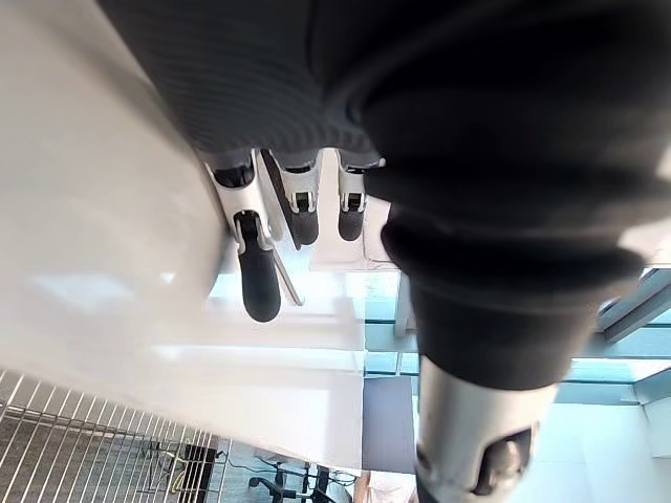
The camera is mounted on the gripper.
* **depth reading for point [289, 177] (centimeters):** 13.5
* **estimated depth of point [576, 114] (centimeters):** 4.9
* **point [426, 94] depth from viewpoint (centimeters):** 5.3
